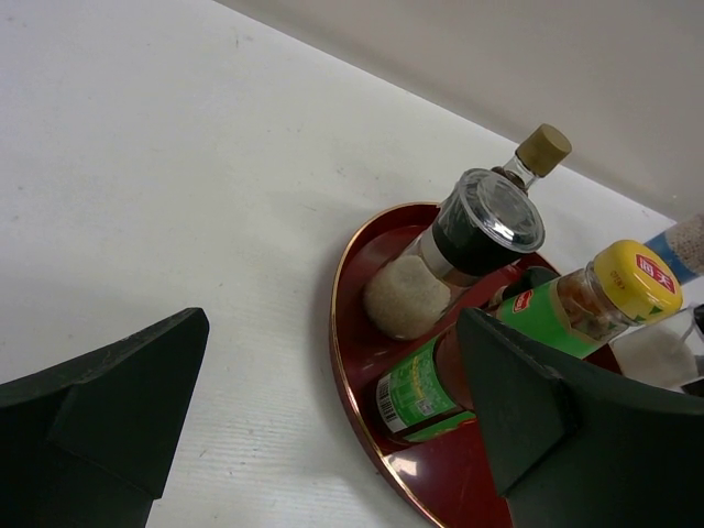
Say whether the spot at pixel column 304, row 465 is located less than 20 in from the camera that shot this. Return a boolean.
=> true
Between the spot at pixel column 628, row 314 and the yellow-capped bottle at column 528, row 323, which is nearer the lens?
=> the spot at pixel column 628, row 314
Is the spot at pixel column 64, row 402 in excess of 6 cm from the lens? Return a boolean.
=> true
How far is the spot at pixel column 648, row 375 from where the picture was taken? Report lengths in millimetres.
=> approximately 424 mm
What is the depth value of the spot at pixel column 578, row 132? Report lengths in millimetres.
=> approximately 642 mm
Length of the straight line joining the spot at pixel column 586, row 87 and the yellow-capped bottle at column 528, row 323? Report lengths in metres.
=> approximately 0.540 m
